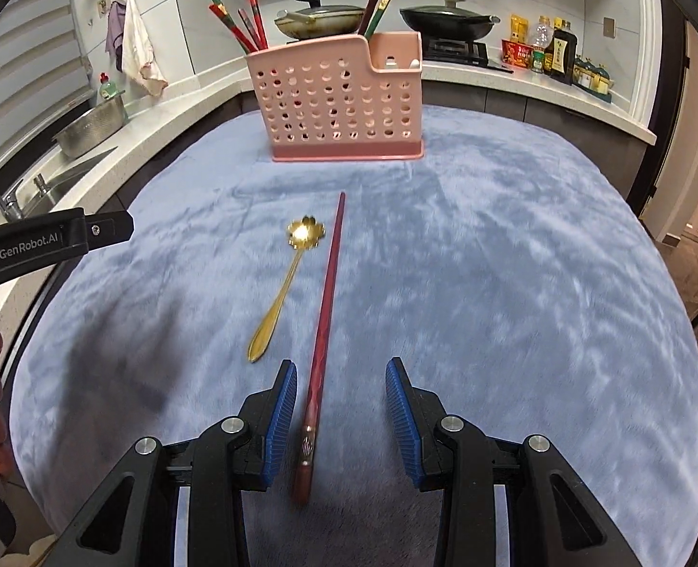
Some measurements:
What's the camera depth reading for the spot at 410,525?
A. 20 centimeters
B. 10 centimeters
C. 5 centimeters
B. 10 centimeters
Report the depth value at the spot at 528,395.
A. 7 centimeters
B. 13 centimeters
B. 13 centimeters
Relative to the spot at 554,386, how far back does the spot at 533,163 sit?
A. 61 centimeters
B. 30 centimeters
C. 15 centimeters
C. 15 centimeters
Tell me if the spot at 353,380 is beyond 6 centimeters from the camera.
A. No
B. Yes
B. Yes
